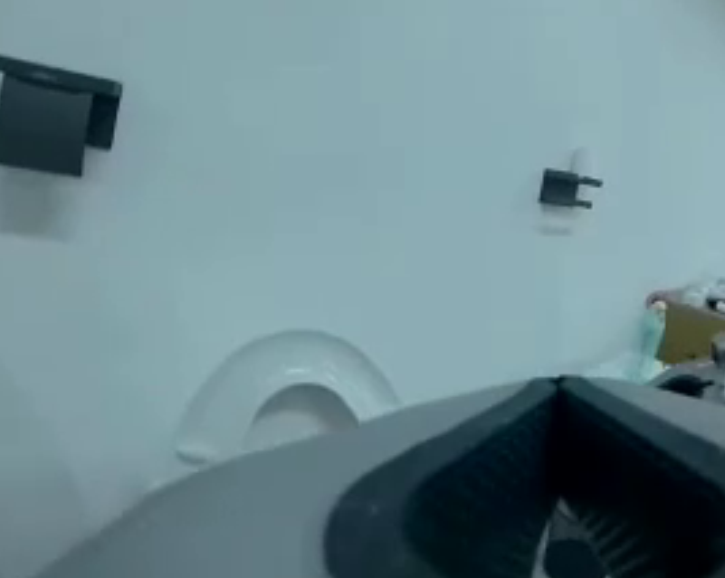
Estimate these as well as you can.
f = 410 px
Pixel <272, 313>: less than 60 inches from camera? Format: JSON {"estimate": true}
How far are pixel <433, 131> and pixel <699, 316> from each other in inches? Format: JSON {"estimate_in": 54.1}
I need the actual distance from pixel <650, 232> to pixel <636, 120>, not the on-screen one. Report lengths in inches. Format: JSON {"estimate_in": 18.7}
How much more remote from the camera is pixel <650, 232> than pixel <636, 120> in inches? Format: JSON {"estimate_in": 8.3}
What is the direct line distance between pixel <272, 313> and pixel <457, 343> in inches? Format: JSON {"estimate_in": 18.4}
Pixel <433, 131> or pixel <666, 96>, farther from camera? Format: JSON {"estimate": "pixel <666, 96>"}
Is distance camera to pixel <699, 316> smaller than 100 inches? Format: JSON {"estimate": true}
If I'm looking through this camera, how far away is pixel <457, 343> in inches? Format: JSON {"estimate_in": 41.7}
